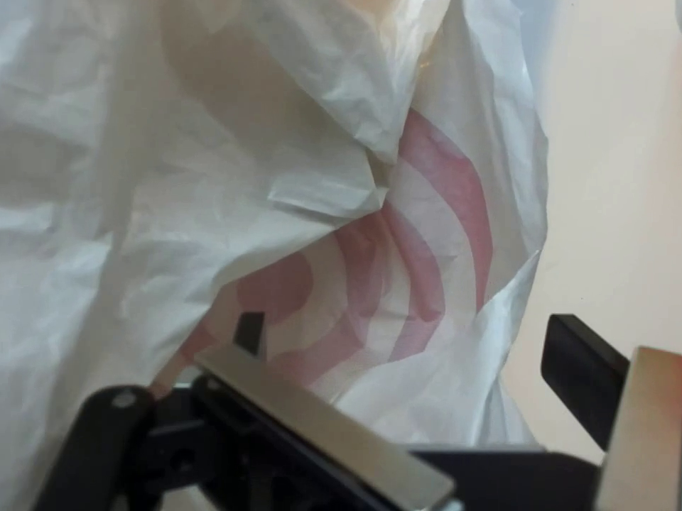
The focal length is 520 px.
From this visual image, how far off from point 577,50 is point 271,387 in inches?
9.95

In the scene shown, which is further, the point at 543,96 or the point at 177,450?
the point at 543,96

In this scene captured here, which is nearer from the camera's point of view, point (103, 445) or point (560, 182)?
point (103, 445)

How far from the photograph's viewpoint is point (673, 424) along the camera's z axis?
97 millimetres

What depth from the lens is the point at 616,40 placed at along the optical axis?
27.6 cm

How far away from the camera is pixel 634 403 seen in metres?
0.101

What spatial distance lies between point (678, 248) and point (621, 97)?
11.1cm

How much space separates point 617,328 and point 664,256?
5.3 centimetres

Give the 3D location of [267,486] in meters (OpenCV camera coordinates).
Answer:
(-0.013, 0.041, 0.092)

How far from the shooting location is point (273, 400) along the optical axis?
9.6 centimetres

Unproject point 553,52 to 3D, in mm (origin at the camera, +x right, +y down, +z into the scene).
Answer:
(106, -102, 269)

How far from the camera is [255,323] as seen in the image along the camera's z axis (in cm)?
14.4

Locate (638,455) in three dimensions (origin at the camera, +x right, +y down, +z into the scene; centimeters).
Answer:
(4.7, 3.2, 8.6)

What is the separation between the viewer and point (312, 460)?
0.081m

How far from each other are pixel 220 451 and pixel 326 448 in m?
0.037

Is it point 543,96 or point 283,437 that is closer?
point 283,437

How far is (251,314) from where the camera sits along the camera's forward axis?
146mm

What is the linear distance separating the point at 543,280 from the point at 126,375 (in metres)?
0.244

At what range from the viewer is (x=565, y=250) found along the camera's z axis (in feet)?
1.035

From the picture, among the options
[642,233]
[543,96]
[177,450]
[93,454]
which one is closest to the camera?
[93,454]

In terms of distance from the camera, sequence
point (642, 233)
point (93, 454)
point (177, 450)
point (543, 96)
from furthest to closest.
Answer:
point (642, 233) > point (543, 96) > point (177, 450) > point (93, 454)

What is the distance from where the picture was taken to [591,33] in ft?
0.888

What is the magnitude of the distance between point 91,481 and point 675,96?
333 millimetres
